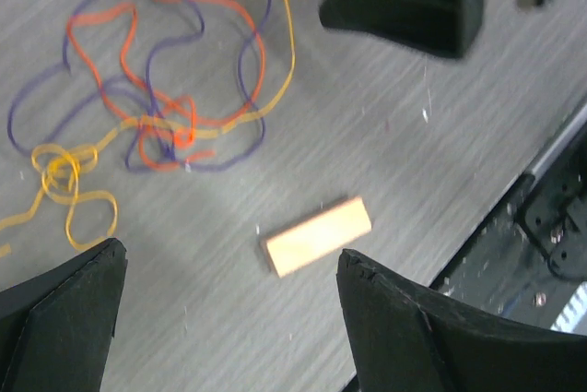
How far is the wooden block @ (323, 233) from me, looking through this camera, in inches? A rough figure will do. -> I'd estimate 10 in.
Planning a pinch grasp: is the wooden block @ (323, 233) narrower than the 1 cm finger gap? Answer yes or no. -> no
